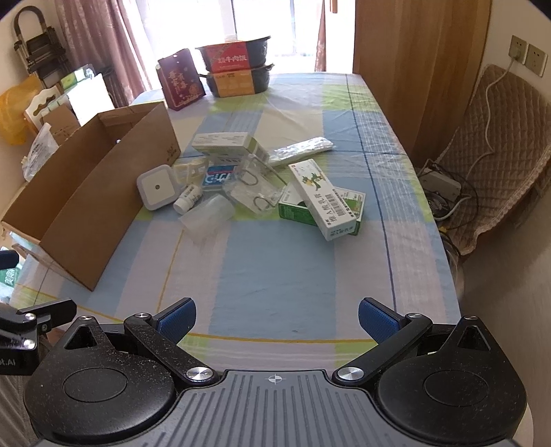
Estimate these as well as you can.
* **depth reading for the small white bottle @ (188, 199):** 38.2 centimeters
* **the blue-and-white pack @ (219, 178) → the small white bottle @ (188, 199) length:** 5.9 centimeters
* **line length the long white carton @ (226, 141) to the dark red gift bag @ (181, 84):** 38.6 centimeters
* **the blue-and-white pack @ (219, 178) observed depth:** 39.0 centimeters
* **the white square night light @ (157, 186) distance from viewpoint:** 38.2 centimeters
* **estimated 3D distance, the white square night light @ (157, 186) to the green-and-white carton @ (325, 199):** 26.5 centimeters
